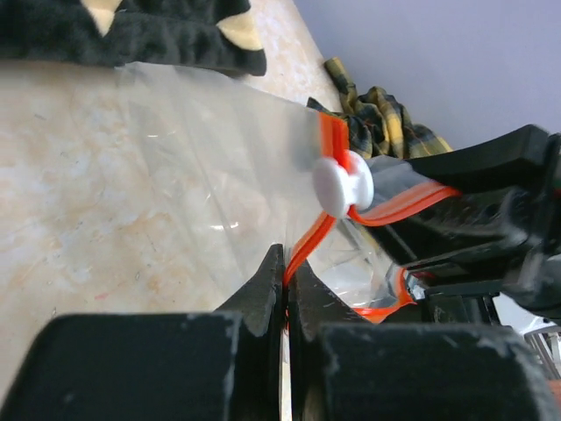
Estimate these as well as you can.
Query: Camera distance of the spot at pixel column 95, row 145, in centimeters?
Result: 27.8
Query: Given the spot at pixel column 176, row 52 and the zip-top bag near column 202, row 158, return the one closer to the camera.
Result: spot at pixel column 176, row 52
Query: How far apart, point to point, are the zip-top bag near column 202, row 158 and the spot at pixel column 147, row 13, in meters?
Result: 0.138
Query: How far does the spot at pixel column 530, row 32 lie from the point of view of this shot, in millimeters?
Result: 523
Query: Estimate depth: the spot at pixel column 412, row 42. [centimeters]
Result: 61.2
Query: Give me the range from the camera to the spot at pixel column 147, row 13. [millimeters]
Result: 261
